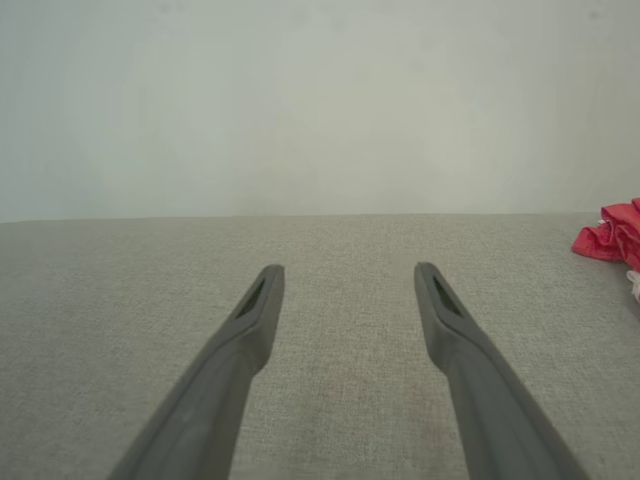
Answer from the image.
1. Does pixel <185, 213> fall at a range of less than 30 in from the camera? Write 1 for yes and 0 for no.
1
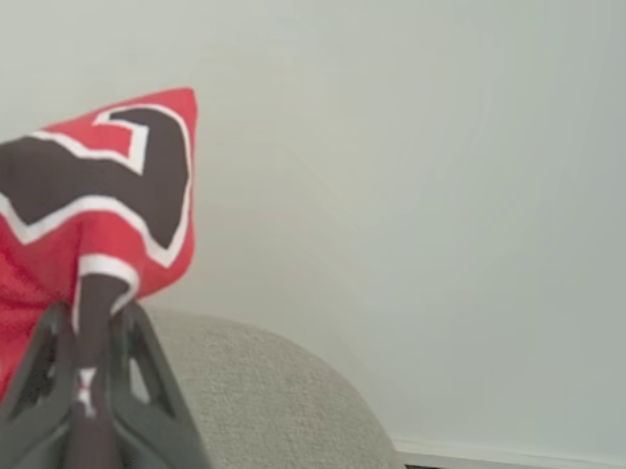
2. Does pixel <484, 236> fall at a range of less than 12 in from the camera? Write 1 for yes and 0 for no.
0
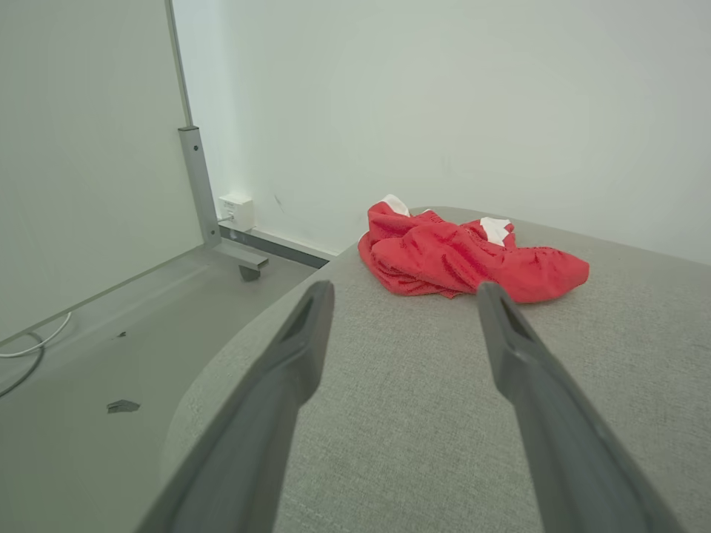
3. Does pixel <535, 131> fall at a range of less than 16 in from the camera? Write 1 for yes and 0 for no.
0
